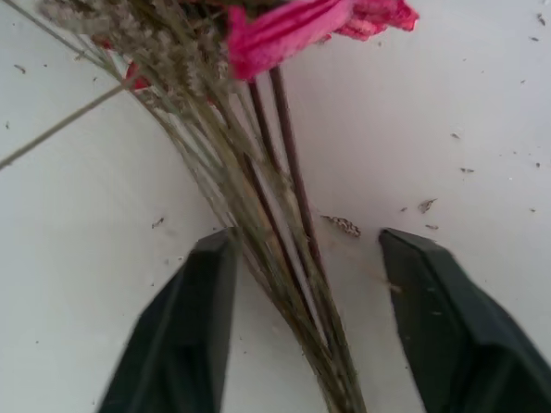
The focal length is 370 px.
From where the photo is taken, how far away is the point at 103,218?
107mm

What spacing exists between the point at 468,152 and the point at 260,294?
0.247ft

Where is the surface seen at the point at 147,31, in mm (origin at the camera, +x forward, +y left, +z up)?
(86, 30, 41)

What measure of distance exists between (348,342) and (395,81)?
3.00 inches

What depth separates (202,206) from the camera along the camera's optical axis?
107 mm

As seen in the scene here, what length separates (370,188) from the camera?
0.107m

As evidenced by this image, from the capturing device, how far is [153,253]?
107mm

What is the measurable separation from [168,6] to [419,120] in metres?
0.075

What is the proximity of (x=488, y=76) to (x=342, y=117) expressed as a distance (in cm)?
4.8

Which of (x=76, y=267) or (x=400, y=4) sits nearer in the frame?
(x=400, y=4)

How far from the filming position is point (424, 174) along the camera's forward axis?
10.9 cm

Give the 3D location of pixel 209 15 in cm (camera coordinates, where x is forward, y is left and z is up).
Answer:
(8.2, 1.5, 4.3)

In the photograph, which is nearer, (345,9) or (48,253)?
(345,9)

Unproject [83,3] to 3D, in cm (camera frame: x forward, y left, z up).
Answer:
(8.8, 4.7, 5.0)

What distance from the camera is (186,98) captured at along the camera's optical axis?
0.090 meters

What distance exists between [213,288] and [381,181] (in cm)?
6.0

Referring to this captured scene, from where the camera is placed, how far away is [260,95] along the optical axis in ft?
0.337

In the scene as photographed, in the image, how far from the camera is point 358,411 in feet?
0.302

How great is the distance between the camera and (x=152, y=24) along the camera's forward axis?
0.283 ft

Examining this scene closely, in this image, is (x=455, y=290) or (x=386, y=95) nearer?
(x=455, y=290)

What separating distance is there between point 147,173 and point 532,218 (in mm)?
117
